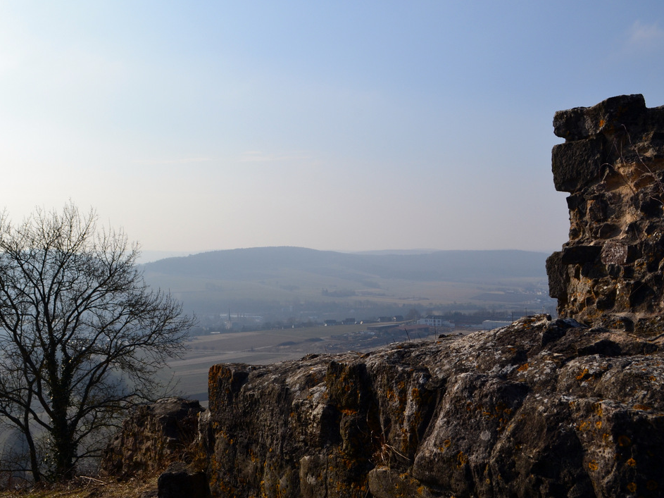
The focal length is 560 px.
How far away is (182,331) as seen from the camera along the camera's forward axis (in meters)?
17.7

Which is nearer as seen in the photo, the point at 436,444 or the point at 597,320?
the point at 436,444

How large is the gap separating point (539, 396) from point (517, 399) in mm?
95

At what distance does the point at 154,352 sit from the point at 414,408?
1497 cm

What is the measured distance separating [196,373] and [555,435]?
103 feet

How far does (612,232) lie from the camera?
13.5 ft

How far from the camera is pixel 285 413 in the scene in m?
3.88

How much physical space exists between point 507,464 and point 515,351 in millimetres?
709

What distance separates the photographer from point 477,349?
3.16 metres

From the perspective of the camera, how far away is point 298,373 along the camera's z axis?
4.12 m

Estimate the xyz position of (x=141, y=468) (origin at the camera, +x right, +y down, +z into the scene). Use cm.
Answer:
(-237, 272, 705)

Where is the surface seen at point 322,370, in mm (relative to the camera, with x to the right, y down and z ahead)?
(-69, 853, 3986)

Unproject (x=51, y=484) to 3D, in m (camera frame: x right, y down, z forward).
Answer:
(-3.98, 3.35, 8.07)

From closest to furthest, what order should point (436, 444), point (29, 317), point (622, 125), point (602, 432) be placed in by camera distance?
point (602, 432) → point (436, 444) → point (622, 125) → point (29, 317)

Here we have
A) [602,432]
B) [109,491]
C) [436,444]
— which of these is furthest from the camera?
[109,491]

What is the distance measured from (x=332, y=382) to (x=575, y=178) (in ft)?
8.30

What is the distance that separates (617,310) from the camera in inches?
147

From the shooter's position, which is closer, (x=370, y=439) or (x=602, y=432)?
(x=602, y=432)

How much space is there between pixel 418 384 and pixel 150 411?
17.3 ft

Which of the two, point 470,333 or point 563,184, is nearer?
point 470,333

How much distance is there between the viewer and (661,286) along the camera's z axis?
3.49 meters

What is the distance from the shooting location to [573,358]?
2.73 m

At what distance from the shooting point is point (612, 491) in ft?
6.84
